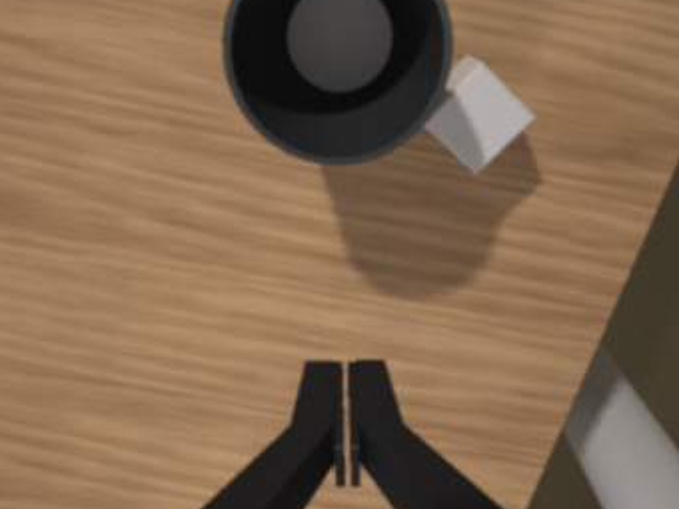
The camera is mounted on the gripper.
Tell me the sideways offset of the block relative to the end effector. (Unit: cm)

6.2 centimetres to the right

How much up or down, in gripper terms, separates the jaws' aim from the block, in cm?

2.8 centimetres up

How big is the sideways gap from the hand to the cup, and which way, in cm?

0.1 centimetres to the left

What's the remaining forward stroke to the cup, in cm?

about 18.7 centimetres

